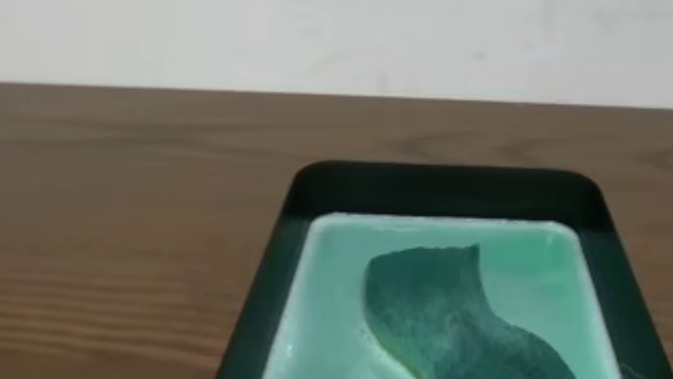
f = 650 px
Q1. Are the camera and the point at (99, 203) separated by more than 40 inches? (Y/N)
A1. N.

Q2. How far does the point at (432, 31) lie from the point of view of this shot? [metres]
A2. 0.57

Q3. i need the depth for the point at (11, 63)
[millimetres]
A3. 656

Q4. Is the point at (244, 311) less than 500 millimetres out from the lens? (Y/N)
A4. Y.

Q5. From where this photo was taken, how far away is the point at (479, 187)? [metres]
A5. 0.41

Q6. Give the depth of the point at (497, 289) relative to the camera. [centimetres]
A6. 36

